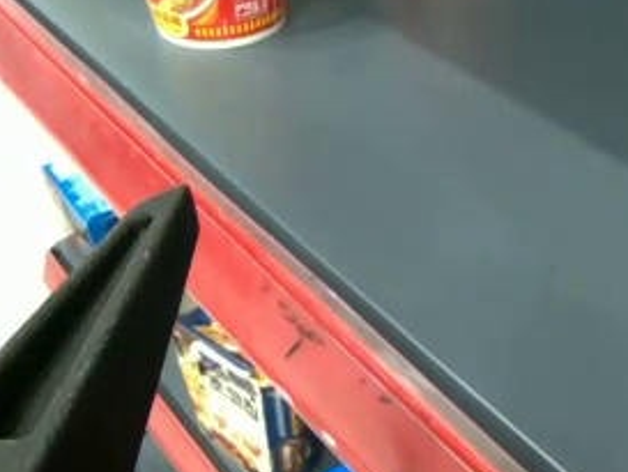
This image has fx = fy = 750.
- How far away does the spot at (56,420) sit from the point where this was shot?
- 8.1cm from the camera.
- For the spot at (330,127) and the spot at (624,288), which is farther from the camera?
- I think the spot at (330,127).
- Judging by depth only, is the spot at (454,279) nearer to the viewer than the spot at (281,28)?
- yep
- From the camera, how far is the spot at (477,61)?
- That's 36.3cm.
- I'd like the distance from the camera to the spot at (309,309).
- Roughly 26.2cm from the viewpoint.
